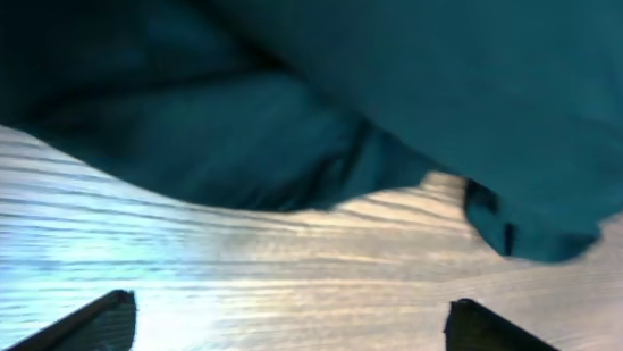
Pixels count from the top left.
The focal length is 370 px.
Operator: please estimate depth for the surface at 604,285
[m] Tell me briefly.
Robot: Maybe 0.391 metres.
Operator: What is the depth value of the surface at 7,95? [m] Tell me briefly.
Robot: Roughly 0.112 metres from the viewpoint.
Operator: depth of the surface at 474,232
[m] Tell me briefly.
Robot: I'd say 0.256 metres.
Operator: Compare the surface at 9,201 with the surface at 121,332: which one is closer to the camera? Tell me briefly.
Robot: The surface at 121,332, I think.
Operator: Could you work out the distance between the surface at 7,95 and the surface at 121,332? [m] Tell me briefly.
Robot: 0.085 metres or so.
